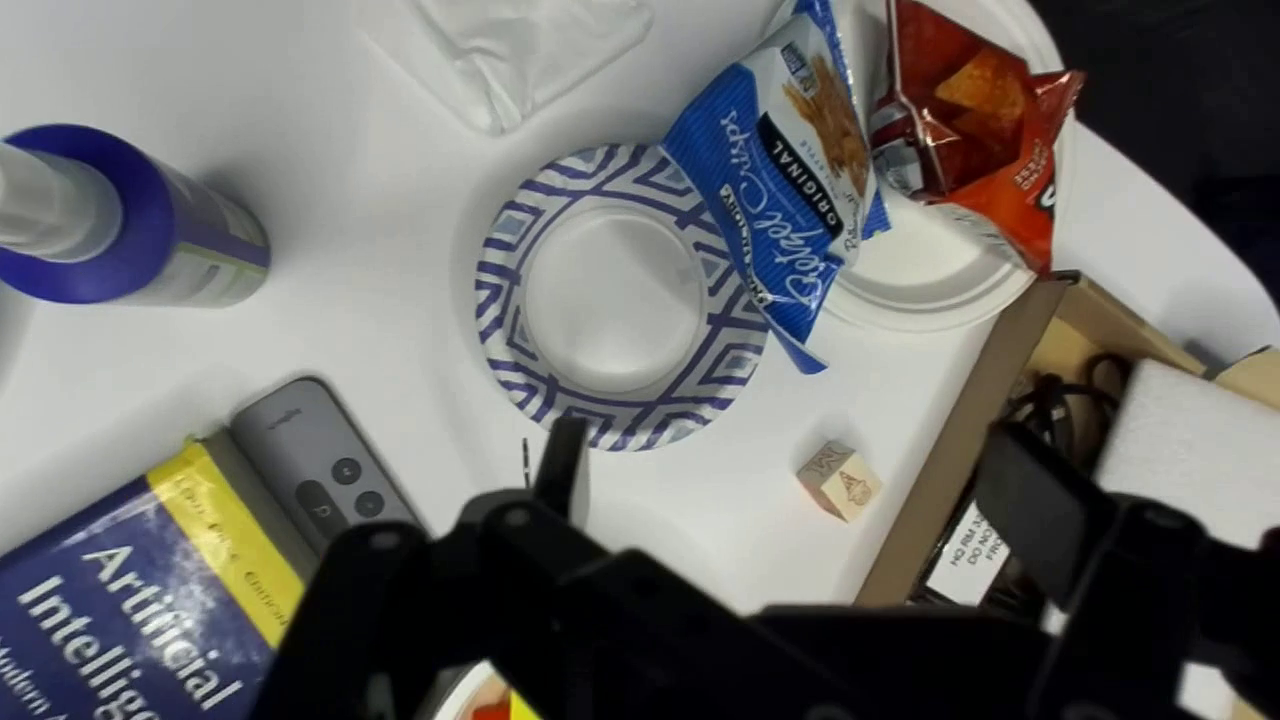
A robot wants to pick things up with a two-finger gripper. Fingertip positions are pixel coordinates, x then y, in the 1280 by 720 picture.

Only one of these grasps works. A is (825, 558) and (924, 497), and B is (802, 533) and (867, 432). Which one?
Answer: B

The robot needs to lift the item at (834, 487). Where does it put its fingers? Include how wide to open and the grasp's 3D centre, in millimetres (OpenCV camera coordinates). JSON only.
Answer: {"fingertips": [[801, 511], [862, 447]], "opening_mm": 52, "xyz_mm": [108, 67, 425]}

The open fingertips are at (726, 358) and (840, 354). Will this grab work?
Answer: Yes

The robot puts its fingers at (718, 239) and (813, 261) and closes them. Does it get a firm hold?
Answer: No

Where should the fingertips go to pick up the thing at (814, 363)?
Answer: [[765, 377], [794, 327]]

